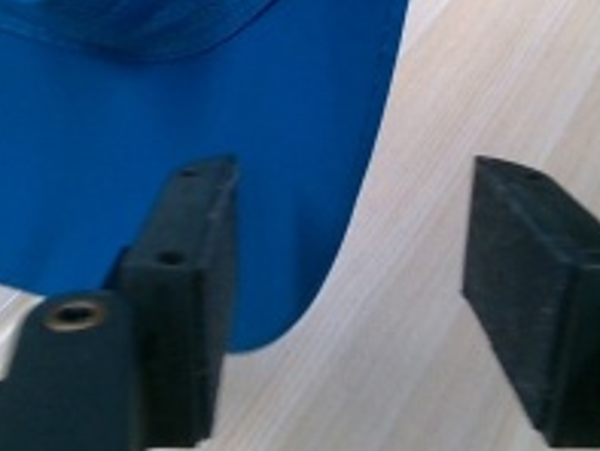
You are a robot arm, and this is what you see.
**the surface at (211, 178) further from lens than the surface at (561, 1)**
No

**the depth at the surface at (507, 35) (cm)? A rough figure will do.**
31

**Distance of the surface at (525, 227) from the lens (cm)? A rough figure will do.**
9

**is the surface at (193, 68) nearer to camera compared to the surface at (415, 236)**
Yes

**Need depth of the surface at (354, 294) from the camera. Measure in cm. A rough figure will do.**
23

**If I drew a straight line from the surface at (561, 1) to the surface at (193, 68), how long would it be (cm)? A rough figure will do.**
24

